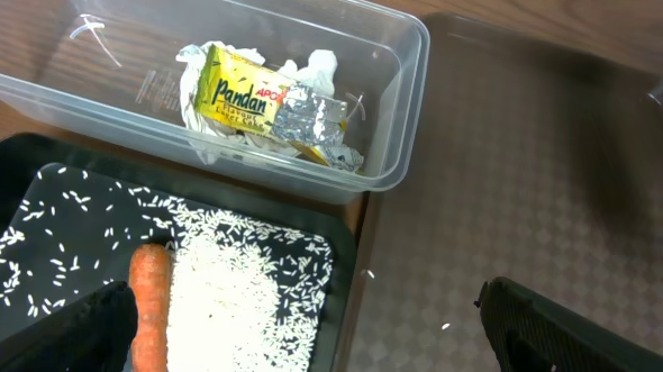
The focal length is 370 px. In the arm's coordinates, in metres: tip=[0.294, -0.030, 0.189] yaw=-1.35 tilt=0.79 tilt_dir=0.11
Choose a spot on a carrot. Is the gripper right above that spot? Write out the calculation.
Carrot: at (150, 269)
Where the gripper would land: (274, 296)
Error right in the image ≈ -0.087 m
Error up in the image ≈ 0.017 m
Image right, in the arm's axes = (cos(yaw), sin(yaw)) = (cos(-1.35), sin(-1.35)) = (0.219, -0.976)
Image up, in the arm's axes = (-sin(yaw), cos(yaw)) = (0.976, 0.219)
Move = error right × image right + error up × image up = -0.087 × (0.219, -0.976) + 0.017 × (0.976, 0.219) = (-0.002, 0.089) m
Target = tip + move = (0.294, -0.030) + (-0.002, 0.089) = (0.292, 0.059) m
Distance to move = √((-0.002)² + 0.089²) = 0.089 m
Lined up (within 0.02 m)? 0.089 ≥ 0.02, so no
